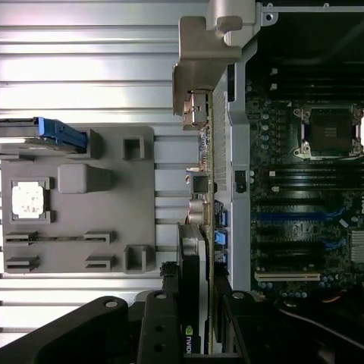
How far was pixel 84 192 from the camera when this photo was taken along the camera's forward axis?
285mm

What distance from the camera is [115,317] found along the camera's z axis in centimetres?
9.5

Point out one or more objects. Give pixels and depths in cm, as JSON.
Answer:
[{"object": "gpu", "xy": [198, 262], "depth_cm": 13.3}]

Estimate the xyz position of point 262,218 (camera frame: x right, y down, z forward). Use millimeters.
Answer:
(111, 49, 411)

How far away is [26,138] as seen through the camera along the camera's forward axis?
276 millimetres

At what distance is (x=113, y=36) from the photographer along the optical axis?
0.428 meters

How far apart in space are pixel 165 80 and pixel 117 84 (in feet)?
0.227

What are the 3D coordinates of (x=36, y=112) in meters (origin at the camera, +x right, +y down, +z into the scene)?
(-0.212, -0.101, 0.428)

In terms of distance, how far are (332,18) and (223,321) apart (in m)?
0.294

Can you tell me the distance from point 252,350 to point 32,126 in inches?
10.63

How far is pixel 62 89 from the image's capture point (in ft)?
1.405

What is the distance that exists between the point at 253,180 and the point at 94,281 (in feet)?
0.885

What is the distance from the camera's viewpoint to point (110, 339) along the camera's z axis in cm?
9.5

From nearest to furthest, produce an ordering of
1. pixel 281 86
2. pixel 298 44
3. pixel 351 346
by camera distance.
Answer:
pixel 351 346
pixel 298 44
pixel 281 86

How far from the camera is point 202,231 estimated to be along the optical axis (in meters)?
0.152

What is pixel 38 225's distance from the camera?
42.2 centimetres

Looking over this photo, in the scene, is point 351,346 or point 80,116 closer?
point 351,346

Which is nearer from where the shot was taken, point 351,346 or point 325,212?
point 351,346
